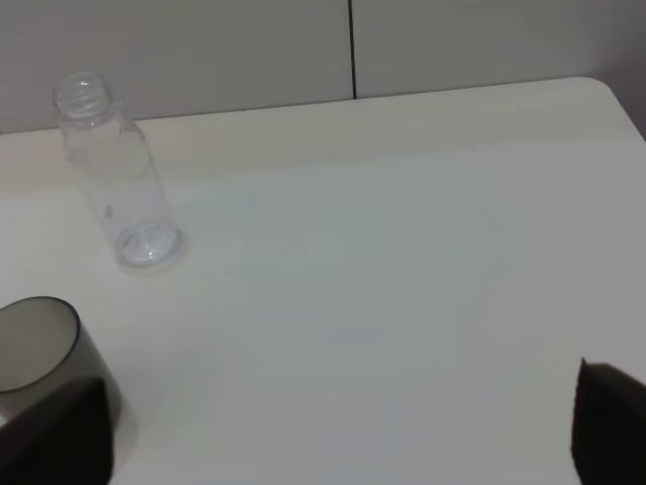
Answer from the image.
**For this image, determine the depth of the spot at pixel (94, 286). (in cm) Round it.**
53 cm.

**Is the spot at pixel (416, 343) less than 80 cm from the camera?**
Yep.

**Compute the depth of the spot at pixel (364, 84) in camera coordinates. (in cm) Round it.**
71 cm.

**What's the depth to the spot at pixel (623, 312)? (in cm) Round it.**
47 cm.

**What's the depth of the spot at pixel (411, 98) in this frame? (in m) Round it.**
0.69 m.

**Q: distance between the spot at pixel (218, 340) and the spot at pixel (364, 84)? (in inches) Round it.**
14 in.

